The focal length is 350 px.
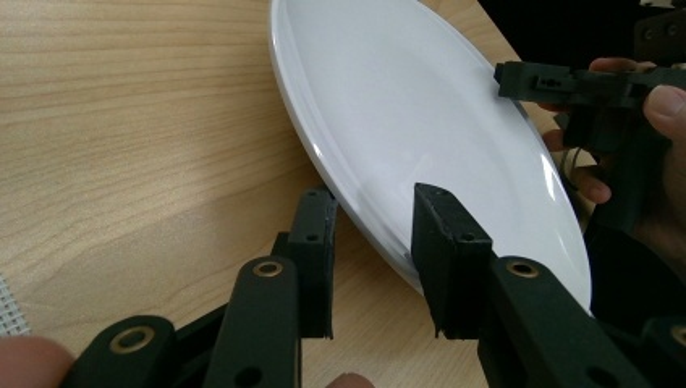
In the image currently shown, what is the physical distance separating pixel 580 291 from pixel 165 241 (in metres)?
0.214

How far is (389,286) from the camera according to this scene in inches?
5.78

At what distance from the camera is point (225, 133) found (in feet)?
0.439

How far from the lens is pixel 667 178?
0.241 metres

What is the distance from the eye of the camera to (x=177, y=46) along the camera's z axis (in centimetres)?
13.9

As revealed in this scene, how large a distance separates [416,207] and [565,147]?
0.227 metres

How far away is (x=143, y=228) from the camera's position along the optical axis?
0.336 ft

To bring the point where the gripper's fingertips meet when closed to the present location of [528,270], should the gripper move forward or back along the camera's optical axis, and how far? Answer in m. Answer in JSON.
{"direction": "back", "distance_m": 0.044}

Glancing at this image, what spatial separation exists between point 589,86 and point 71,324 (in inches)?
11.09

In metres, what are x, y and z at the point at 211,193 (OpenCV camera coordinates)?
(-0.045, 0.000, 0.120)

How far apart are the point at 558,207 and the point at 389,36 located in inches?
6.06

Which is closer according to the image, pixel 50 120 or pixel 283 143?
pixel 50 120

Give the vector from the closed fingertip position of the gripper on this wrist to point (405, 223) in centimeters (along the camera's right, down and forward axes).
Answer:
(1.3, 0.4, 1.7)

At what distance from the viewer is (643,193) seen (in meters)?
0.249

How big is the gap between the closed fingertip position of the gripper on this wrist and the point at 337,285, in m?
0.035

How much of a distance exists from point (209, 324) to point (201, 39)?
4.98 inches

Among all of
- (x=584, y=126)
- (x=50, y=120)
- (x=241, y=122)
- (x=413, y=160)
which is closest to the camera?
(x=50, y=120)

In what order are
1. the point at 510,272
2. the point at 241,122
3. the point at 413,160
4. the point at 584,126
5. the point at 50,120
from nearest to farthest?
the point at 510,272 → the point at 50,120 → the point at 241,122 → the point at 413,160 → the point at 584,126

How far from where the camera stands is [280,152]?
0.475 feet

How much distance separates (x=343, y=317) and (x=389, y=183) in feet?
0.193

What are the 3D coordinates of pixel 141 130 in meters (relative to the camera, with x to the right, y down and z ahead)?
(-0.067, -0.021, 0.115)

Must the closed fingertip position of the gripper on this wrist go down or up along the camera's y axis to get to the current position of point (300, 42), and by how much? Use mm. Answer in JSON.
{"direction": "up", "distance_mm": 68}

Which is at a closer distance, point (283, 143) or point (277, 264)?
point (277, 264)

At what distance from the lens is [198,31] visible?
0.487 ft

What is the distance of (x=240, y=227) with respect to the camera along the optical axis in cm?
12.0

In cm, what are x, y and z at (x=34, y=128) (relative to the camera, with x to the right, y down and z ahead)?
(-8.7, -1.9, 9.8)

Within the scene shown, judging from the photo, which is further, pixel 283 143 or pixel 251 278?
pixel 283 143
